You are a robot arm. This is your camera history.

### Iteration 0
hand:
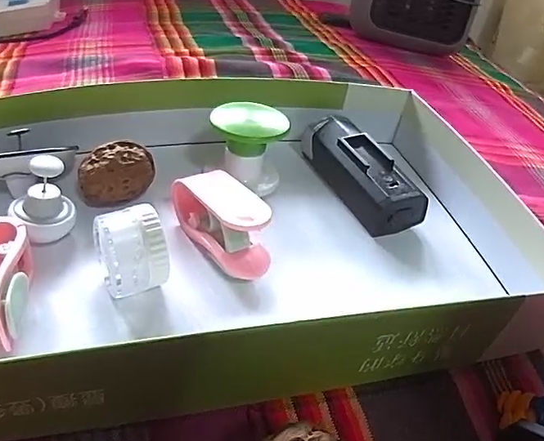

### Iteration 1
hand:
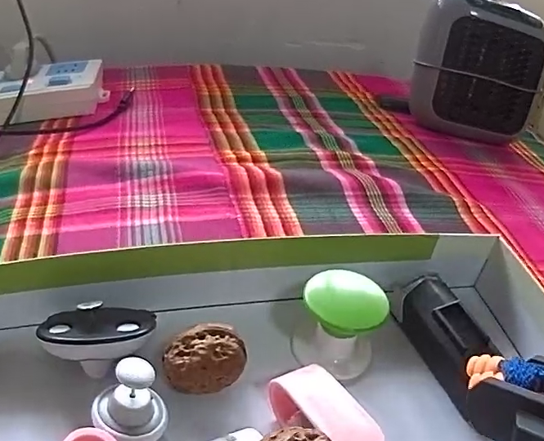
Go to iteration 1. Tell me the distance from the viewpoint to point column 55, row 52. ~51.2 centimetres
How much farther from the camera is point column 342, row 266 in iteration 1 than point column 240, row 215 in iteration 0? 5.7 centimetres
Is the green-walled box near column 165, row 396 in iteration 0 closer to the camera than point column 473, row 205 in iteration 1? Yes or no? Yes
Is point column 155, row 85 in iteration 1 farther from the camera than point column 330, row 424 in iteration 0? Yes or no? Yes
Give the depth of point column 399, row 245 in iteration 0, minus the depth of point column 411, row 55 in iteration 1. -41.4 centimetres
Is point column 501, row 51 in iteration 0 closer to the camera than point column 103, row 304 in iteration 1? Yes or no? No
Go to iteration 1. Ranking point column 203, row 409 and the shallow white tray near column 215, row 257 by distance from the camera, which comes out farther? The shallow white tray near column 215, row 257
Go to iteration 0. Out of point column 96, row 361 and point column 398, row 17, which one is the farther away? Point column 398, row 17
